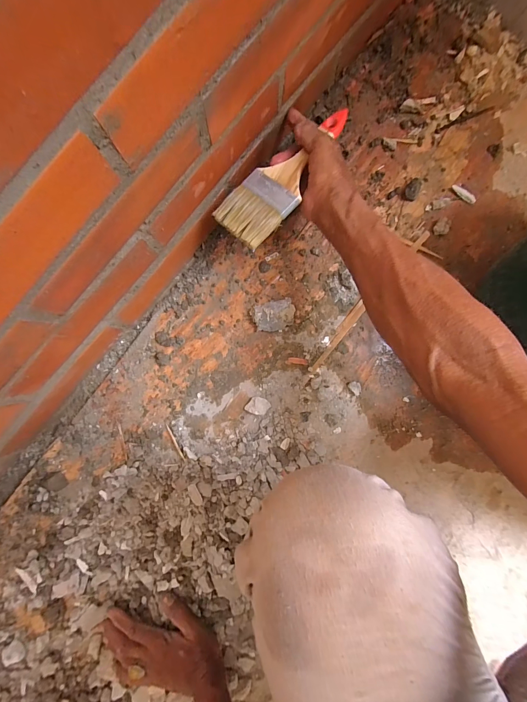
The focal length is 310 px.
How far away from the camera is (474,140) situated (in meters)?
0.476

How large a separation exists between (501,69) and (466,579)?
2.564 feet

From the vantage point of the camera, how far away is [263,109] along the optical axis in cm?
37.0

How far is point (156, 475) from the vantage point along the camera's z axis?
18.07 inches

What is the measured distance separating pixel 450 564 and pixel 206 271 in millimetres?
433

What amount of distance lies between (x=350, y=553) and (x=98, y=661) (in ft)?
1.787

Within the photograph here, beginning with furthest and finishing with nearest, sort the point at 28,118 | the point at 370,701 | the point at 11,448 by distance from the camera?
the point at 11,448 > the point at 28,118 > the point at 370,701

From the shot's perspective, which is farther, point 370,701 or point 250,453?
point 250,453

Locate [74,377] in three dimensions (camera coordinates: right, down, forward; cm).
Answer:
(-27.5, 3.9, 44.8)

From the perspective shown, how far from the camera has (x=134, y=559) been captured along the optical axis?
0.451m

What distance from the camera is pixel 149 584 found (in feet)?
1.476

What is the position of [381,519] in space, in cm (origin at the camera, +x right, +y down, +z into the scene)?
(6.3, 9.0, 16.4)

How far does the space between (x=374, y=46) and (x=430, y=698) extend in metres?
0.714

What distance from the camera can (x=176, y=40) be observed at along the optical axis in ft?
0.699

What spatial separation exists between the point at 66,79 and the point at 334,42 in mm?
388

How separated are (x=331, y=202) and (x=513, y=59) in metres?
0.433

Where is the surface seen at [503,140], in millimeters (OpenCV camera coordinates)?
(370, -324, 475)

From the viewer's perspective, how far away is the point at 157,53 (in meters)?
0.209

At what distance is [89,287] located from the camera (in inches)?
13.09

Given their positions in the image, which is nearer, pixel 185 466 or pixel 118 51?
pixel 118 51

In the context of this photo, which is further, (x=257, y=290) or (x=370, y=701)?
(x=257, y=290)

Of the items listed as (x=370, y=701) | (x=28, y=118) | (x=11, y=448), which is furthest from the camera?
(x=11, y=448)

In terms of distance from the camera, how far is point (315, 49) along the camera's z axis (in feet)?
1.219
